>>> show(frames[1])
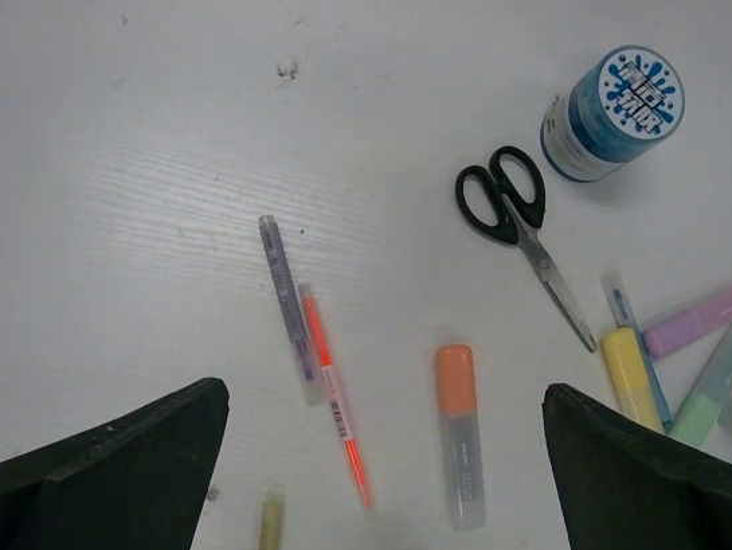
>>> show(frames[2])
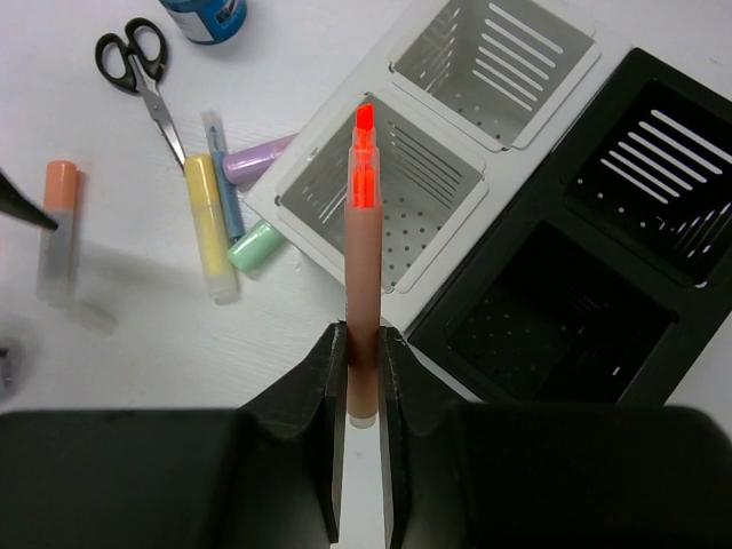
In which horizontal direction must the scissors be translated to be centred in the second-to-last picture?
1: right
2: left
2

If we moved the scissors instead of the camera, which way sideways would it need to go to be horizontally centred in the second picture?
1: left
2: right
2

